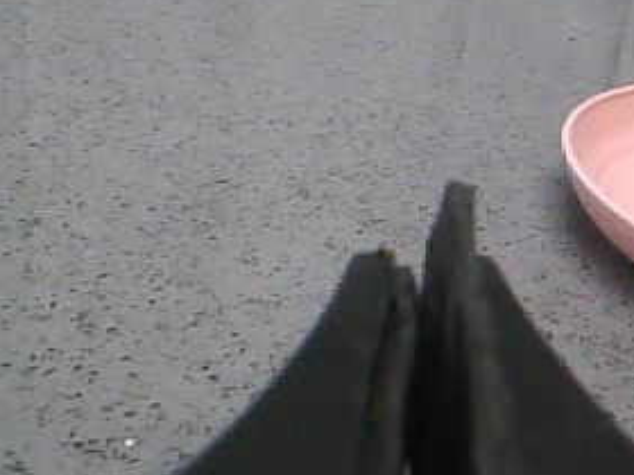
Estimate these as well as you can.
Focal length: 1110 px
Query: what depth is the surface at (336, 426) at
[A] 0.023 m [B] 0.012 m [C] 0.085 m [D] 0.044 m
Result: C
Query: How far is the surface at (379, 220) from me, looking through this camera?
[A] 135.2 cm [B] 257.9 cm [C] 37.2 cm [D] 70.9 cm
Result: C
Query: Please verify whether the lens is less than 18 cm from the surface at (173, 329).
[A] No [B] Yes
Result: A
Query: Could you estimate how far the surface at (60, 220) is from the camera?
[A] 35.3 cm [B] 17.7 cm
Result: A
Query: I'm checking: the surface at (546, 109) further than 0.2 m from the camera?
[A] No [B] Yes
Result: B
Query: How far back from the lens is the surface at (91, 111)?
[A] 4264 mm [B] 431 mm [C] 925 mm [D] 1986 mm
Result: B
